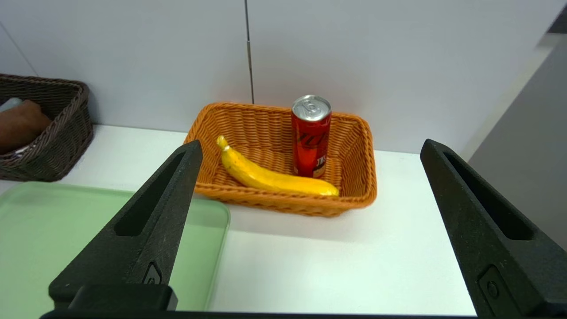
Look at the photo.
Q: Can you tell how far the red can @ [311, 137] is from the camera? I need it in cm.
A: 41.4 cm or so.
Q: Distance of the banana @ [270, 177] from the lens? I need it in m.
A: It's 0.459 m away.
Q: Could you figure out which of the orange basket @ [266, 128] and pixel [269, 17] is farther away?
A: That's the orange basket @ [266, 128].
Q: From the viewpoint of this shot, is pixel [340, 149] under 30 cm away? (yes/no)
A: no
